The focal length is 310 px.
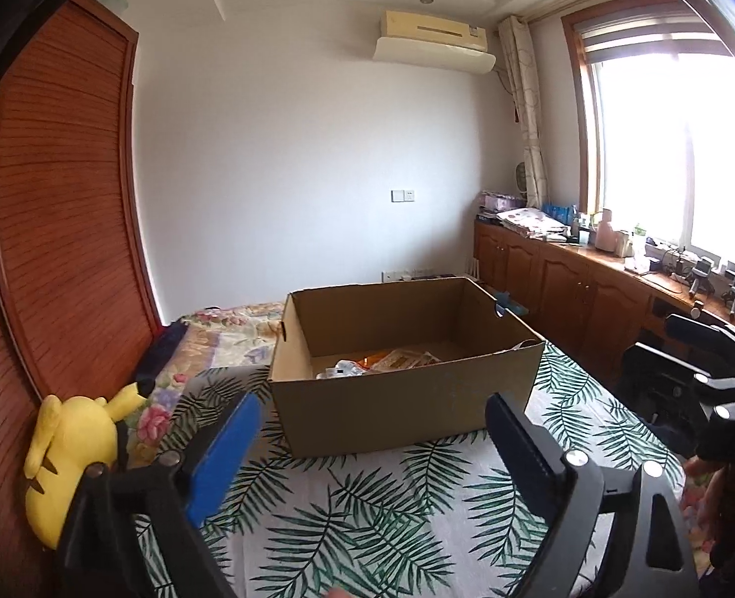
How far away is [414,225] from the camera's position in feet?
7.066

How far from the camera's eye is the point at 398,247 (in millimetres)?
2195

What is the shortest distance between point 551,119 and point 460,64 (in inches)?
29.19

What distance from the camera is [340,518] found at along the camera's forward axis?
9.47 inches

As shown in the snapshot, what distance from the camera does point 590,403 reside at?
34.5 centimetres

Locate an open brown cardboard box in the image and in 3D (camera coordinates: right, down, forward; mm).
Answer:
(401, 402), at (34, 104, 293)

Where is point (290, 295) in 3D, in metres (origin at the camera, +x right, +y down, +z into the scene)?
(-0.119, -0.005, 0.463)

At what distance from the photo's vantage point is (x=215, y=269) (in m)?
1.968

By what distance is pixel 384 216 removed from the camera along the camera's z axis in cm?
209.3

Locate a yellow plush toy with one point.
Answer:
(75,457)

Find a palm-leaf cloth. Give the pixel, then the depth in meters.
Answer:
[367,526], 0.231 meters

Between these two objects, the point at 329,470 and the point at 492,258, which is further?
the point at 492,258

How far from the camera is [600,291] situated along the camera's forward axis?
1.128 meters

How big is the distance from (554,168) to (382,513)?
222.0 centimetres

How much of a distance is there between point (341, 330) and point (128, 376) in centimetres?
86.3

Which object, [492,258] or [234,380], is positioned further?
[492,258]

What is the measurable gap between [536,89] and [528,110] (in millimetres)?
212

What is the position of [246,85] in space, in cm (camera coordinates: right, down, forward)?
(-80.6, -142.6, 154.0)

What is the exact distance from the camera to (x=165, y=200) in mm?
1698

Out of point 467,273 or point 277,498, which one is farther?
point 467,273

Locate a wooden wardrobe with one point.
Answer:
[60, 204]
